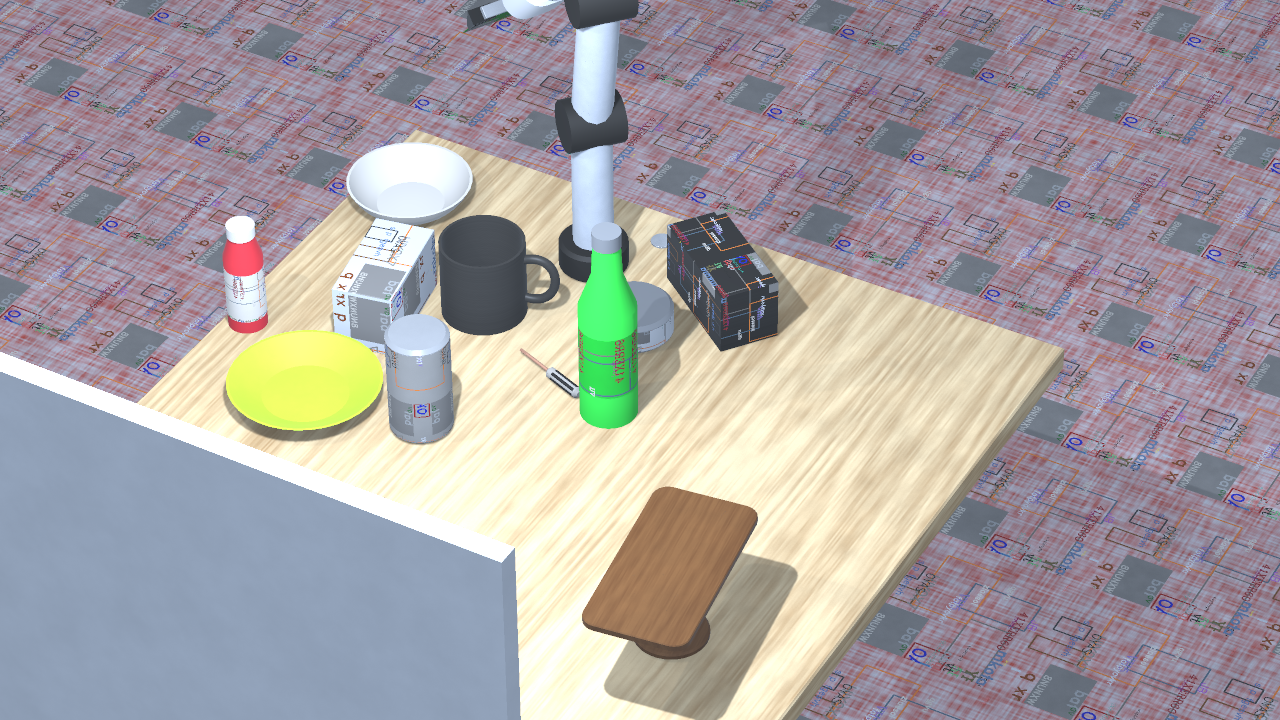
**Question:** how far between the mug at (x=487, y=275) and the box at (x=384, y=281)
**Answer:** 0.11 m.

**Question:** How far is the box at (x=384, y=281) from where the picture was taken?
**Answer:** 4.24 m.

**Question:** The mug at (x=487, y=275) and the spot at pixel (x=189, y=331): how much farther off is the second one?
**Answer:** 1.10 m.

